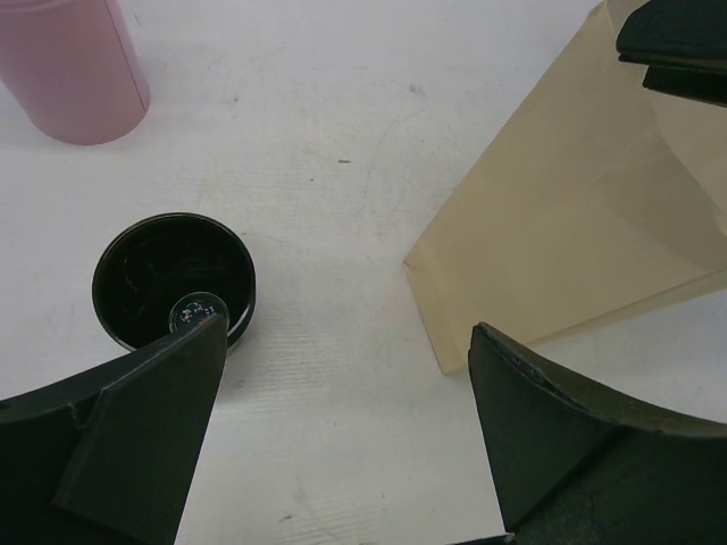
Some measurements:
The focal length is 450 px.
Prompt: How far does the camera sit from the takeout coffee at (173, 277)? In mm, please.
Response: 320

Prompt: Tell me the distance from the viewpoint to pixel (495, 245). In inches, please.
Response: 10.6

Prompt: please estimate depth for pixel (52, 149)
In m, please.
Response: 0.388

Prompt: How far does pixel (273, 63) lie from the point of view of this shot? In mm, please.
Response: 462

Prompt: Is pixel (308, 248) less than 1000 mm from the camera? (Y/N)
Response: Y

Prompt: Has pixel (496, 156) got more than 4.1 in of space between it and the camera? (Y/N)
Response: Y

